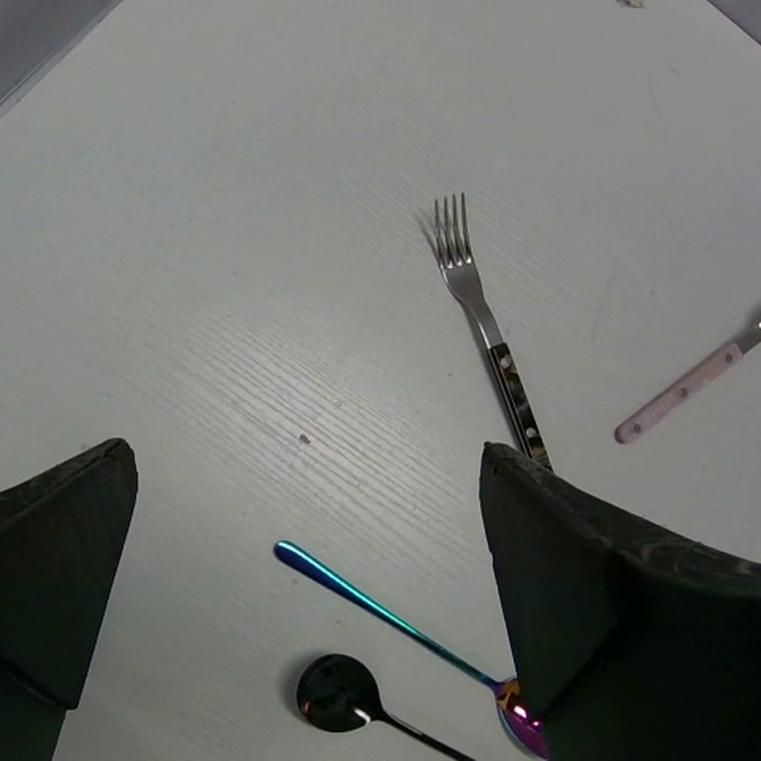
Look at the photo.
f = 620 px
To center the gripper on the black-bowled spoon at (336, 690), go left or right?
Right
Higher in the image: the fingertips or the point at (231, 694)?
The fingertips
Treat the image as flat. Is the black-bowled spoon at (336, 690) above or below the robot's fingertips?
Below
